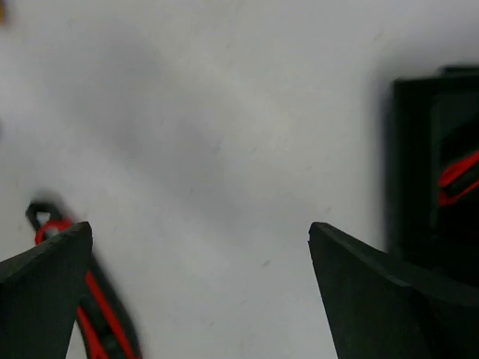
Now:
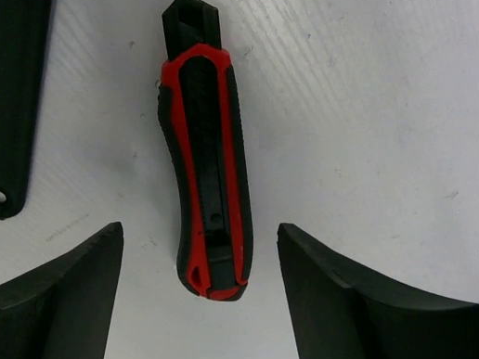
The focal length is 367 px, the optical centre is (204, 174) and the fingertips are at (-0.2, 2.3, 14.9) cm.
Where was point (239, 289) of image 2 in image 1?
out of view
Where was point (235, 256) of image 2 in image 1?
[120, 341]
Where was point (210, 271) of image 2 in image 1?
[108, 356]
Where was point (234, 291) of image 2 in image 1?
out of view
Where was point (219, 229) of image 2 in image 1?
[103, 323]
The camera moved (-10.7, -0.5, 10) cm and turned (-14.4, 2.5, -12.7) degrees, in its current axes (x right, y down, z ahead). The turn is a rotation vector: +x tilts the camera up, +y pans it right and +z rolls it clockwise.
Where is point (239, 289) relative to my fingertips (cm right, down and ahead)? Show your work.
Match in image 1: out of view, so can't triangulate
Estimated depth ≈ 20.1 cm
Right of the camera = (x - centre x) · depth / focal length = (239 - 204) · 20.1 / 367 = 1.9 cm
Down from the camera = (y - centre y) · depth / focal length = (289 - 174) · 20.1 / 367 = 6.3 cm
From the fingertips = (right, down, depth) - fingertips = (1.9, 6.3, 20.1) - (-0.2, 2.3, 14.9) = (2.1, 4.0, 5.2) cm
If I closed now, would that point be between the fingertips? no
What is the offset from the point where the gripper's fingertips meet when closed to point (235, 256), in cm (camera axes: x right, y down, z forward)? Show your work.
Match in image 1: (120, 341)
Lens distortion: small
Without the rotation = (120, 341) rotated by (14.4, -2.5, 12.7) degrees = (87, 219)
Disparity in x = 87 - 235 = -148 px
Pixels from centre = 87 - 204 = -117 px
Depth = (focal length · move right - pixels from centre · move ahead) / disparity = (367 · (-10.7) - (-117) · 10) / (-148) = (-3926.9 - (-1170)) / (-148) = -2756.9 / (-148) = 18.6 cm
Right of the camera = (x - centre x) · depth / focal length = (235 - 204) · 18.6 / 367 = 1.6 cm
Down from the camera = (y - centre y) · depth / focal length = (256 - 174) · 18.6 / 367 = 4.2 cm
From the fingertips = (right, down, depth) - fingertips = (1.6, 4.2, 18.6) - (-0.2, 2.3, 14.9) = (1.8, 1.9, 3.7) cm
If I closed now, would that point be between the fingertips? no
